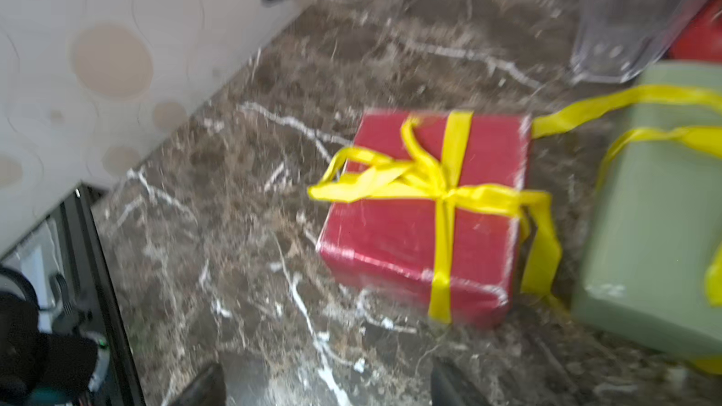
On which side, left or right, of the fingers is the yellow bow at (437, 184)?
right
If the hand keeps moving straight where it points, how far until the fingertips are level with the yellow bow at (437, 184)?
13.8 centimetres
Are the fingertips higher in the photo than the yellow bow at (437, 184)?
no
